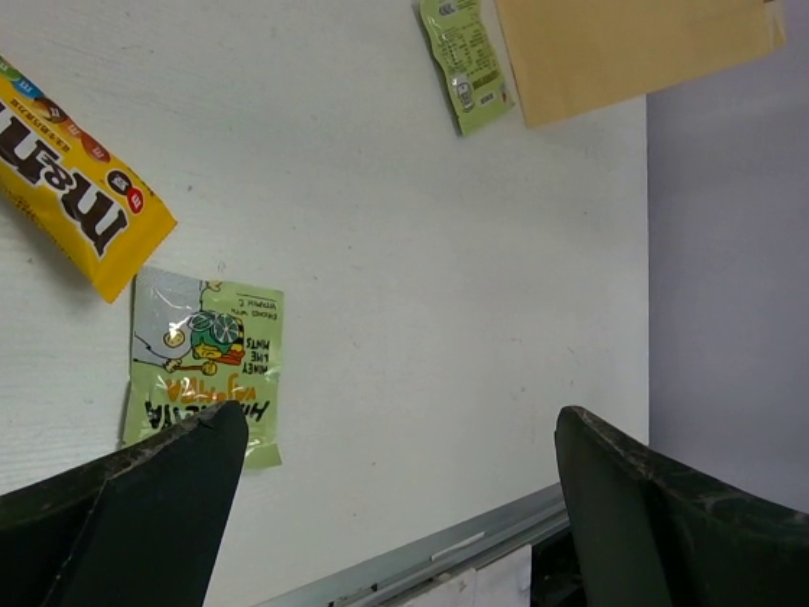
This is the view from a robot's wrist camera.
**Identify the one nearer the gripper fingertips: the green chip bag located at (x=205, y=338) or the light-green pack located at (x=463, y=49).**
the green chip bag

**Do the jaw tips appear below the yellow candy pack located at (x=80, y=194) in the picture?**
yes

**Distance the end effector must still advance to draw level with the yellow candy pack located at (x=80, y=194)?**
approx. 12.6 cm

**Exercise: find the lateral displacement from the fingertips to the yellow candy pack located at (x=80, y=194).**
left: 14.3 cm

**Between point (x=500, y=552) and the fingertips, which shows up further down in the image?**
point (x=500, y=552)

